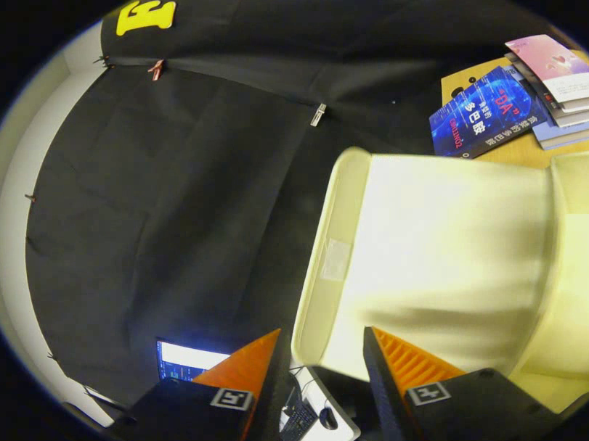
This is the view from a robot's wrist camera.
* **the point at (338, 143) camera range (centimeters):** 84.8
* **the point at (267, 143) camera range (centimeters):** 80.0
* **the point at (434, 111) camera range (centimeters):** 70.4
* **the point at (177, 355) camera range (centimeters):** 56.4
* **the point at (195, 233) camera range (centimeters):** 72.9
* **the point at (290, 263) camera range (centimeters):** 78.8
